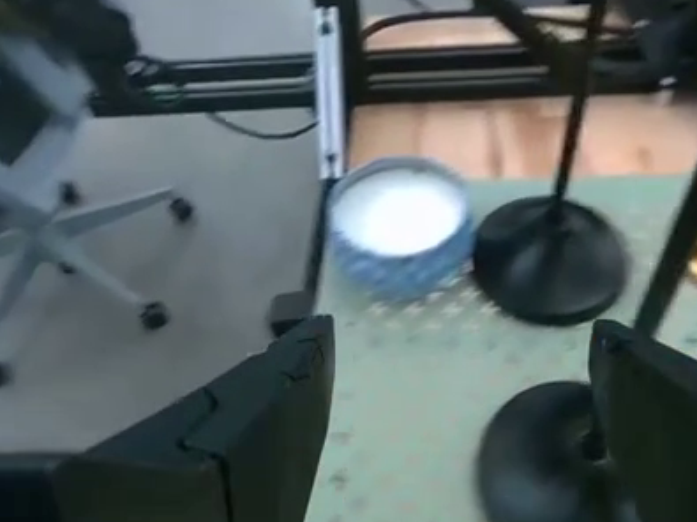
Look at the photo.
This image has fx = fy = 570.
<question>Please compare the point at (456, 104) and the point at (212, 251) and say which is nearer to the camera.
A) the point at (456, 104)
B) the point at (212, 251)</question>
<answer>A)</answer>
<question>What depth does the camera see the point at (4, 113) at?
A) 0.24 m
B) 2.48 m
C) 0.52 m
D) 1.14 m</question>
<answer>D)</answer>
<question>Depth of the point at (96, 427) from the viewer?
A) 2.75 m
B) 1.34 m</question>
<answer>B)</answer>
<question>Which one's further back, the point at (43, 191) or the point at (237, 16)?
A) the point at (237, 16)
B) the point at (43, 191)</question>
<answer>A)</answer>
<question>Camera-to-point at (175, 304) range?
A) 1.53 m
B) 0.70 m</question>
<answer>A)</answer>
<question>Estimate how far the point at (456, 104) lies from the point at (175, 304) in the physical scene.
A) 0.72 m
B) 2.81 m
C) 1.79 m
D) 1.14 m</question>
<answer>D)</answer>
